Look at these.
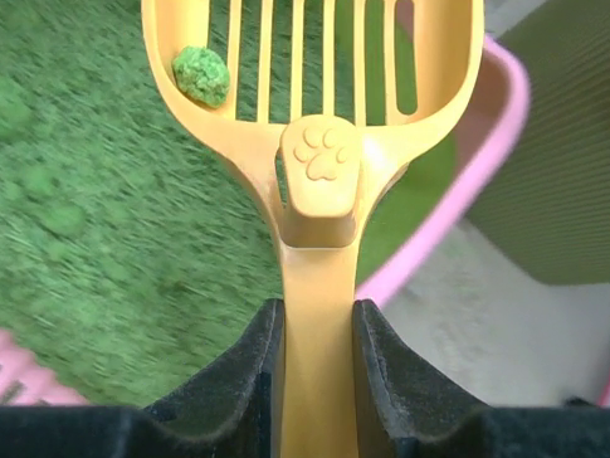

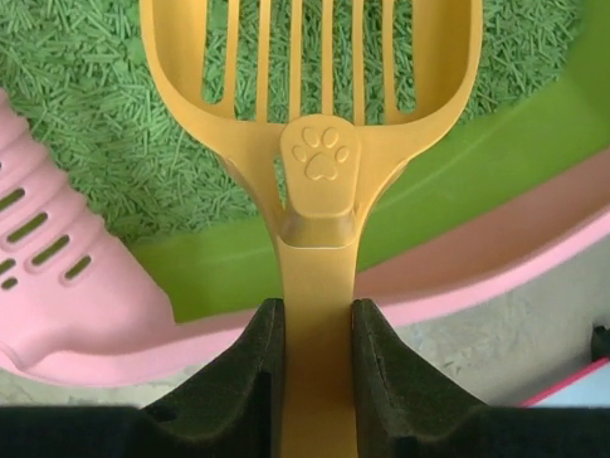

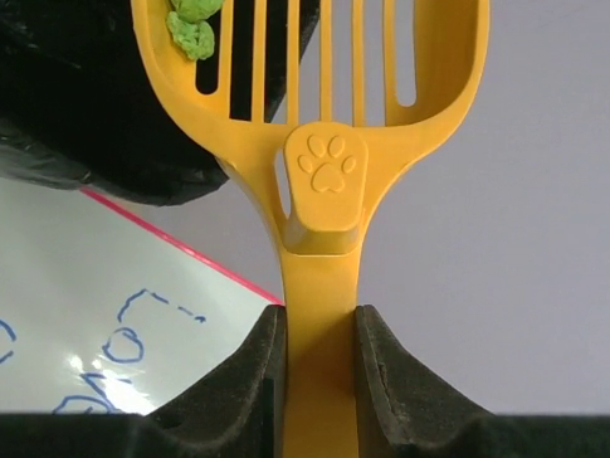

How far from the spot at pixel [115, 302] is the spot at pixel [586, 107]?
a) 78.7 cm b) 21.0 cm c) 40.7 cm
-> c
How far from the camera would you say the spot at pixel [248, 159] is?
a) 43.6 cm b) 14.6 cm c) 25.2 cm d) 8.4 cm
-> b
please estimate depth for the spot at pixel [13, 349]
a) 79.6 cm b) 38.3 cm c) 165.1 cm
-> b
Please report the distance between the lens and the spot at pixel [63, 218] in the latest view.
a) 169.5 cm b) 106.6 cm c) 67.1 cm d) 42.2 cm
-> d
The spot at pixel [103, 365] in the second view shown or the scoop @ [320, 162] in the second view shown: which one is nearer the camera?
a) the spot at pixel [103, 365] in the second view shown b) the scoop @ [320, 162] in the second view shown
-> b
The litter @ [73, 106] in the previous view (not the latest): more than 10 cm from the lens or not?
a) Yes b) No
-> a
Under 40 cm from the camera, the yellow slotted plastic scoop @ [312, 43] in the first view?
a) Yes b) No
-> a
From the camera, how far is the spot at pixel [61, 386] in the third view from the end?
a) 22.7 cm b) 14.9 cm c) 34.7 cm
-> a
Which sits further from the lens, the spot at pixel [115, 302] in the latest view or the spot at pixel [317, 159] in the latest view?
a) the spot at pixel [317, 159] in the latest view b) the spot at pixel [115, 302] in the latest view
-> b
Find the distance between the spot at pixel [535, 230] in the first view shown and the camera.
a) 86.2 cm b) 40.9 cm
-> b
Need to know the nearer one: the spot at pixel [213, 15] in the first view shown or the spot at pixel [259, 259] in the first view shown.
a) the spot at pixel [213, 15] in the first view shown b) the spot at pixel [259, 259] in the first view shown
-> a
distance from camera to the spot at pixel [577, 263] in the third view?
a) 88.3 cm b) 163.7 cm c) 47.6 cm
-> c
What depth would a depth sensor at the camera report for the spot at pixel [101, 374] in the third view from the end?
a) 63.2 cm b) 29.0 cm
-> b
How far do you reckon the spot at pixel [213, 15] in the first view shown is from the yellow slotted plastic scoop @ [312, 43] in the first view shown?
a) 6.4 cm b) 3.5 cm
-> b
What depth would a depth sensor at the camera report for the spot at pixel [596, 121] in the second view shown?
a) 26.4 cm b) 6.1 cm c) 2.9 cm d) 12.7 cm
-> a
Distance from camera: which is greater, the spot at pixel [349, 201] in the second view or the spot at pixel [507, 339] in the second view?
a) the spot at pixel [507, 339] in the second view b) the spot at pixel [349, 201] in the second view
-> a
